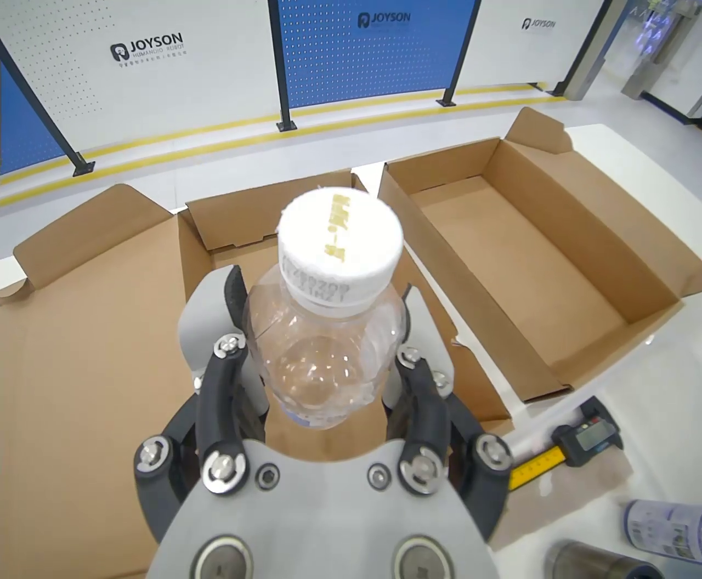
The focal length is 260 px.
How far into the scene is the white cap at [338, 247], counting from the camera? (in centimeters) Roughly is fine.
around 7 centimeters
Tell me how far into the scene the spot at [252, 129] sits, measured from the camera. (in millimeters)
around 1949 millimeters
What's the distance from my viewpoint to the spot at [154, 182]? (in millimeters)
around 1616 millimeters
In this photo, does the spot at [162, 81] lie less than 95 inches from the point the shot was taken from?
yep
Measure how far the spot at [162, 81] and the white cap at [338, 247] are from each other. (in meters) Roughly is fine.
around 2.21 meters
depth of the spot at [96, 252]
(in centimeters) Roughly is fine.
around 29 centimeters
